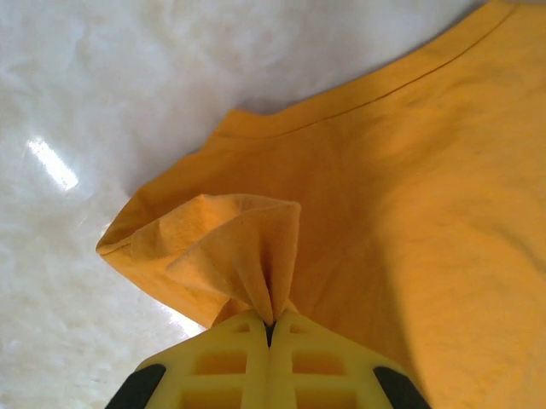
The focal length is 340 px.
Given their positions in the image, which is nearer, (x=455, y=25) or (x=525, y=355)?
(x=455, y=25)

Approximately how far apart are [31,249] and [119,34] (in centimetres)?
14.7

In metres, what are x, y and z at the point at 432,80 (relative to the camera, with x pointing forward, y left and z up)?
(0.207, -0.103, 0.079)

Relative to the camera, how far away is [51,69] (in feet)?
0.589

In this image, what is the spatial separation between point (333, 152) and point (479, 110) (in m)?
0.101

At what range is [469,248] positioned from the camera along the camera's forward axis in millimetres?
263

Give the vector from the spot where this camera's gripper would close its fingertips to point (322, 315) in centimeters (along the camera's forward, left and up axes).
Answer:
(17.1, -4.3, -5.1)

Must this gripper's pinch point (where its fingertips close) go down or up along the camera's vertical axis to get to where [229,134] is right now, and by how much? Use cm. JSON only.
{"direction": "up", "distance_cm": 7.8}

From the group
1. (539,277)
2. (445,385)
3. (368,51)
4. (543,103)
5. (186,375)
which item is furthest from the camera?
(445,385)

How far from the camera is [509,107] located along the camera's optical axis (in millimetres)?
221

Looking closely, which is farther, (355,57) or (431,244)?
(431,244)

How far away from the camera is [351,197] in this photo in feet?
0.762

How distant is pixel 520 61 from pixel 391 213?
0.123 metres

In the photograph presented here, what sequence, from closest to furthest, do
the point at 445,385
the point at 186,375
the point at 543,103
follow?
1. the point at 186,375
2. the point at 543,103
3. the point at 445,385

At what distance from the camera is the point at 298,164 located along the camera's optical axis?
21.7 cm

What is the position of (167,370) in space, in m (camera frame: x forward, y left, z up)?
(0.063, 0.019, -0.031)

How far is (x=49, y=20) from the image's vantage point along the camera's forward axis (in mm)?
171

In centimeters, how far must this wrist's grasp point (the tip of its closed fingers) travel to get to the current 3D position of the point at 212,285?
2.2

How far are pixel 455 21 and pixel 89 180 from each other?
0.241 meters

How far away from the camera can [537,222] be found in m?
0.263

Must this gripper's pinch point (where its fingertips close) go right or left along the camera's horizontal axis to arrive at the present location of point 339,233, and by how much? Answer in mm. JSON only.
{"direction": "right", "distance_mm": 51}

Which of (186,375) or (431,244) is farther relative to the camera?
(431,244)

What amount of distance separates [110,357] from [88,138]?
0.172 m

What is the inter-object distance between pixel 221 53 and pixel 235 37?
0.011 m

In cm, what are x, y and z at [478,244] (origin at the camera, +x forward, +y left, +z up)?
(26.2, -16.6, -2.9)

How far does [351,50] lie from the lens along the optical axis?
0.196 metres

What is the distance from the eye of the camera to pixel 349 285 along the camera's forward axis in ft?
0.853
